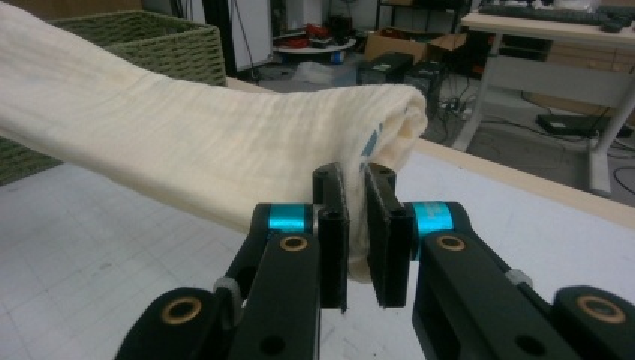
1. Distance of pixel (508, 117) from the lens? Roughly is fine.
About 204 cm.
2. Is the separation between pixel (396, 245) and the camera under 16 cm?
Yes.
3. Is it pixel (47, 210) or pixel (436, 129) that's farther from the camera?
Pixel (436, 129).
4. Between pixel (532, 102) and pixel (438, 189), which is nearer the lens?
Pixel (438, 189).
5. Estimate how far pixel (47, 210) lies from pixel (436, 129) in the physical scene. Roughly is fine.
About 188 cm.
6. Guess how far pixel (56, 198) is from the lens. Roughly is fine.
About 35 cm.
